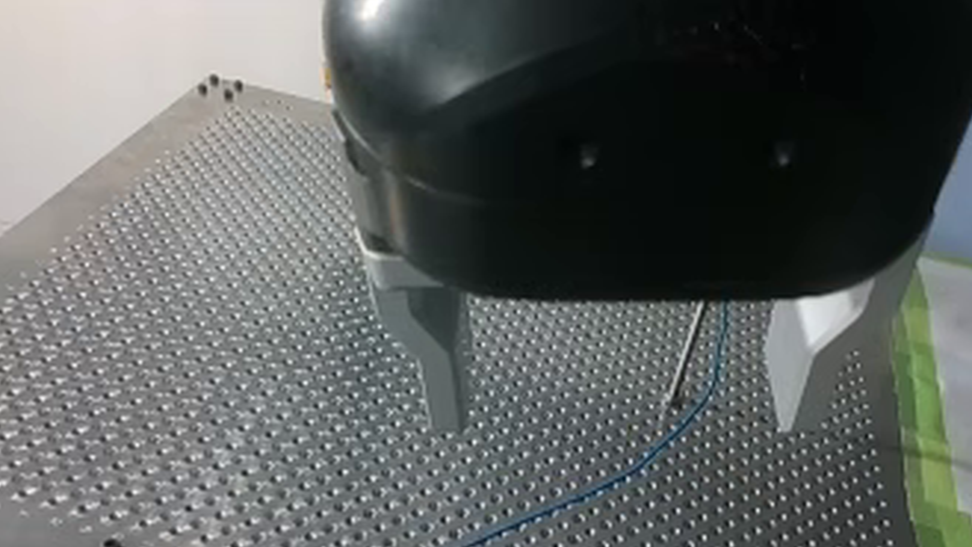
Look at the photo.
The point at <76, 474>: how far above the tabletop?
Relative to the tabletop, the height of the point at <76, 474> is 0 mm.

